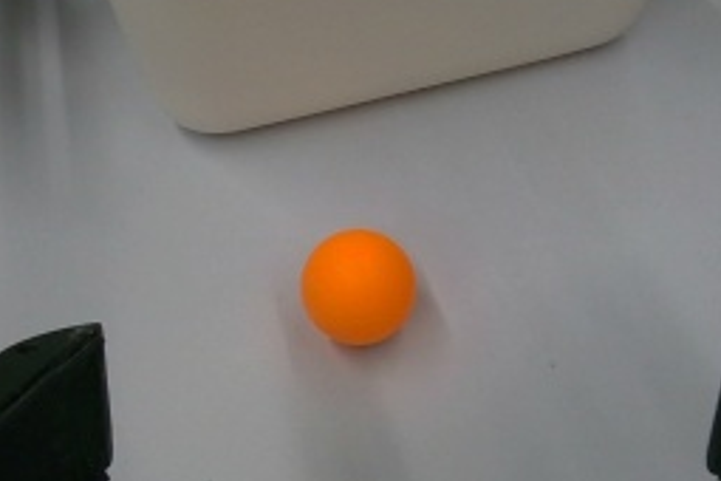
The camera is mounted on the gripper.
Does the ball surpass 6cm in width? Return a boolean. False
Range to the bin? From the lens, the bin is about 25cm away.
